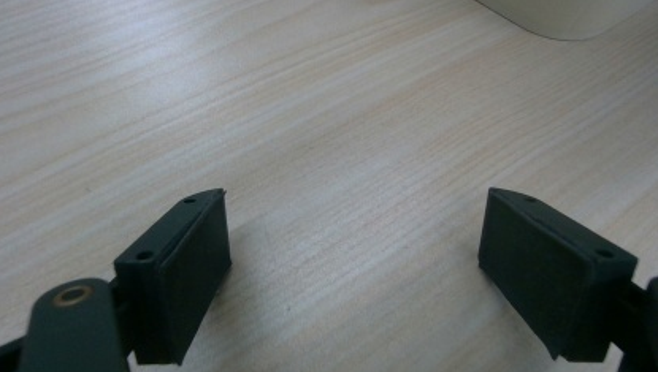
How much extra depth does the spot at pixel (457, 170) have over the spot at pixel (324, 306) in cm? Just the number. 2.3
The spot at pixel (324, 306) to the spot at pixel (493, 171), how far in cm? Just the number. 7.5
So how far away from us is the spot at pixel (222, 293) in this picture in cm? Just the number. 9.9
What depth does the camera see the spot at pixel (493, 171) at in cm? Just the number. 12.1
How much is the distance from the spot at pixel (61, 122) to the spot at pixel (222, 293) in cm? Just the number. 9.5
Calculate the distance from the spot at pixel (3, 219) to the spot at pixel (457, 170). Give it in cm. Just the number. 15.1
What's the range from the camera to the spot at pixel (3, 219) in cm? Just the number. 11.0
